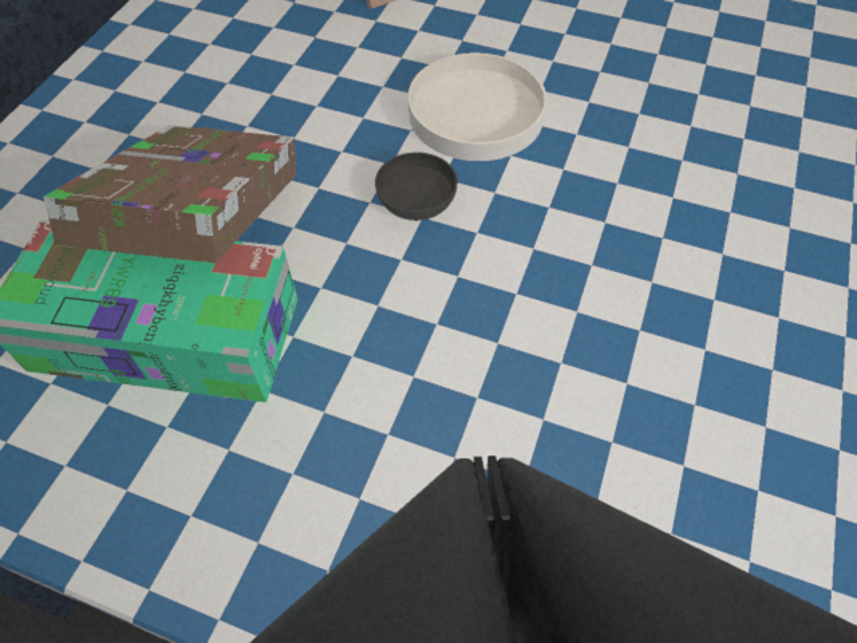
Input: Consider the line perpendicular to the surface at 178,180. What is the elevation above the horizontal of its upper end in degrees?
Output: 64 deg
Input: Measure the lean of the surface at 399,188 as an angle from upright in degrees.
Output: 90 deg
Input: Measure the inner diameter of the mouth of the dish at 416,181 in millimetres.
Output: 51 millimeters
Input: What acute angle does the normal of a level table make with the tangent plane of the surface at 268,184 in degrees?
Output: 0 deg
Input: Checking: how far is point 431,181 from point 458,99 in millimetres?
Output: 86 millimeters
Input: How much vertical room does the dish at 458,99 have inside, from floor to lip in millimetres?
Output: 13 millimeters
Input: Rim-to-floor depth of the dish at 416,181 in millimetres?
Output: 10 millimeters
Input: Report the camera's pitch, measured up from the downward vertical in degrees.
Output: 34 deg
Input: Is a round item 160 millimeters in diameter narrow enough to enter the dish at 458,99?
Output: no
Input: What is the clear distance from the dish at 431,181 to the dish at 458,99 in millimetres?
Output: 15 millimeters
